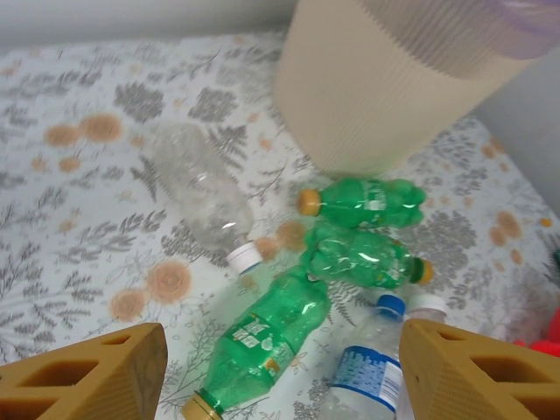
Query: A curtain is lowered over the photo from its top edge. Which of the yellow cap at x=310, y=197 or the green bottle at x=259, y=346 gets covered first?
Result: The yellow cap.
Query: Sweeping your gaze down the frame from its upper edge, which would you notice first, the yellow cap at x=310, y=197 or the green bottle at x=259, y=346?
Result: The yellow cap.
